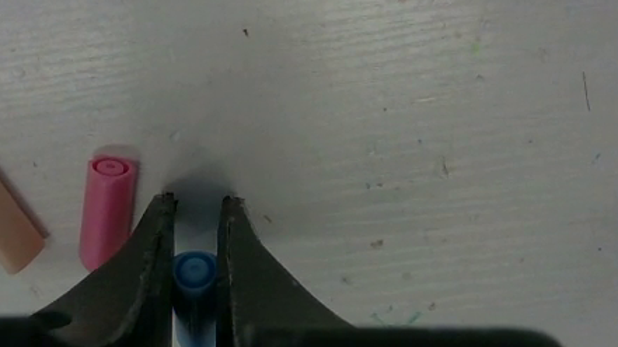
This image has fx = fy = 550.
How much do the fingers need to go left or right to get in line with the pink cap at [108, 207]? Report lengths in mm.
27 left

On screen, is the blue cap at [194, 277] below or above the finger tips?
below

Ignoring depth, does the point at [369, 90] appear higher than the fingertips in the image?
yes

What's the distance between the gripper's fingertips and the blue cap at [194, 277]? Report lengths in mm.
36

